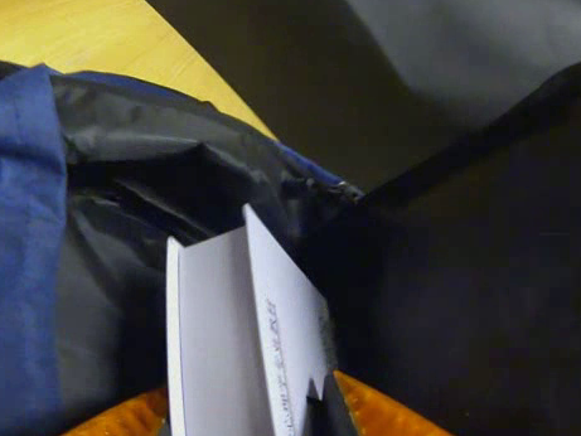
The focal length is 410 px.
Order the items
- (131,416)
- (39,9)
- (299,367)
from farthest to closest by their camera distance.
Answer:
(39,9), (299,367), (131,416)

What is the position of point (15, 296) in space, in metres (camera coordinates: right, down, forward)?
(-0.095, 0.031, 0.112)

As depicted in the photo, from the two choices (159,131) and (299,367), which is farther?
(159,131)

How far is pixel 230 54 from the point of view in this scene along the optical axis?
0.43 metres

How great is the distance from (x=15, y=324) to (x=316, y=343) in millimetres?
114

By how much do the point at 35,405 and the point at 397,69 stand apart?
47.0 cm

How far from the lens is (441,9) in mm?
376

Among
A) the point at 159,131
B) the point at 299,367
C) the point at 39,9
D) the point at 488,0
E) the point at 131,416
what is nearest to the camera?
the point at 131,416

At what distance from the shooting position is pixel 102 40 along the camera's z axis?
26.6cm

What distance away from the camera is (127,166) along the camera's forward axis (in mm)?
167

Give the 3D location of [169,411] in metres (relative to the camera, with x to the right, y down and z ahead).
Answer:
(-0.035, 0.066, 0.102)

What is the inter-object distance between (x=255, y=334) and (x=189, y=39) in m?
0.42

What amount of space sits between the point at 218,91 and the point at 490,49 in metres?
0.33

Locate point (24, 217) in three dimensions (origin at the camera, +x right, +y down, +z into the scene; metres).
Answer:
(-0.098, -0.001, 0.124)

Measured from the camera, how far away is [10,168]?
12.2 centimetres

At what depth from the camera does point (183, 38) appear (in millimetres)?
409

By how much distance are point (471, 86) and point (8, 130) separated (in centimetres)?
47.6

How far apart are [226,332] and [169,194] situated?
0.313ft

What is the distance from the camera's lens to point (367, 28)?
397mm

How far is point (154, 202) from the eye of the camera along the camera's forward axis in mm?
179

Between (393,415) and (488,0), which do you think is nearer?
(393,415)

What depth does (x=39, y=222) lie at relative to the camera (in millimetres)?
130

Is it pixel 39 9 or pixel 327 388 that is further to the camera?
pixel 39 9
